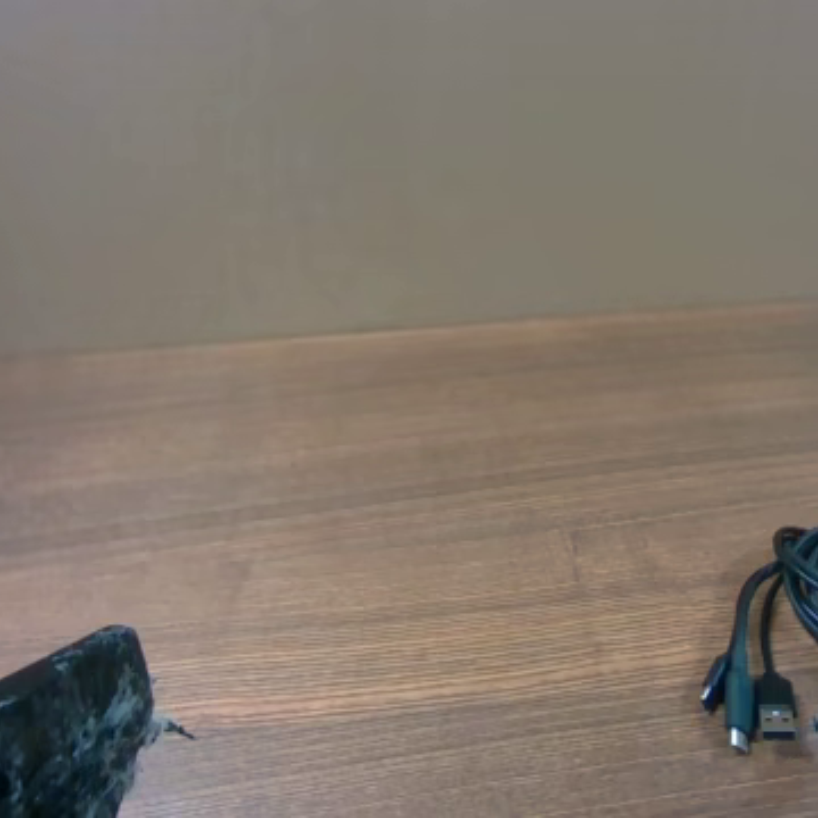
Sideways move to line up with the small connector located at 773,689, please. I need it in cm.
10.2 cm right, roughly.
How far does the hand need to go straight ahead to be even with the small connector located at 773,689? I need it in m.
Roughly 0.137 m.
